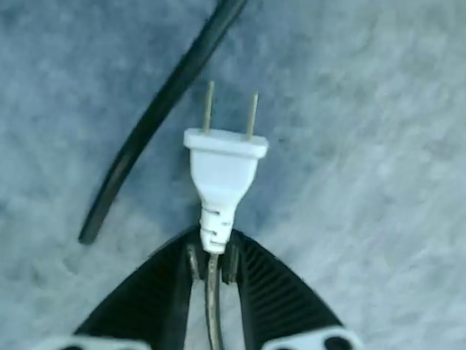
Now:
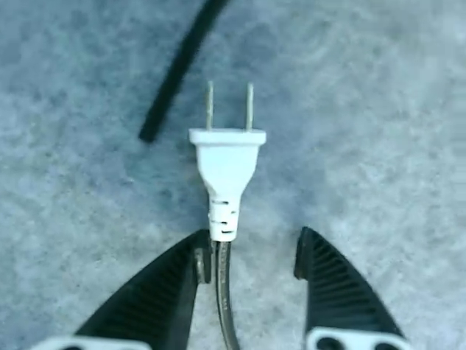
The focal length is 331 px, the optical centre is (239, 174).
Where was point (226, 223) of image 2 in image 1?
moved
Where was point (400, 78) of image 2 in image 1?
[333, 200]
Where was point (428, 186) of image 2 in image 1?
[360, 289]
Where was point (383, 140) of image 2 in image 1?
[317, 250]
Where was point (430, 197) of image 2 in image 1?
[362, 297]
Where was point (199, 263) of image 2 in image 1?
on the gripper
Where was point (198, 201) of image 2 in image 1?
hidden
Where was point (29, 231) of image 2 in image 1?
out of view
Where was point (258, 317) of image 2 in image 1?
out of view
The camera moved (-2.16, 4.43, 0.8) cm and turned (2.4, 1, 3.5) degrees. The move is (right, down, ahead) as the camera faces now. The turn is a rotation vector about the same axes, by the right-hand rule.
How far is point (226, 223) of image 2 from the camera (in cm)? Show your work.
In image 1: it moved, so can't triangulate
Estimated depth ≈ 11.0 cm
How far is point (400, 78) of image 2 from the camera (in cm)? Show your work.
In image 1: (333, 200)
Lens distortion: small
Without the rotation = (333, 200) rotated by (-2.4, -1, -3.5) degrees = (329, 208)
Parallax in y = 208 - 78 = 130 px
Pixels from centre = 208 - 174 = 34 px
Depth = (focal length · move down - pixels from centre · move ahead) / parallax = (331 · 4.43 - 34 · 0.8) / 130 = (1466.33 - 27.2) / 130 = 1439.13 / 130 = 11.1 cm
